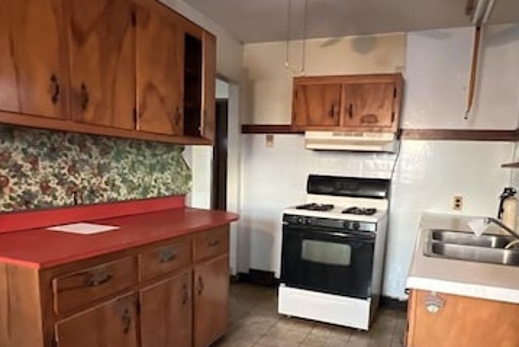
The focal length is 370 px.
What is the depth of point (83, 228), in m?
1.934
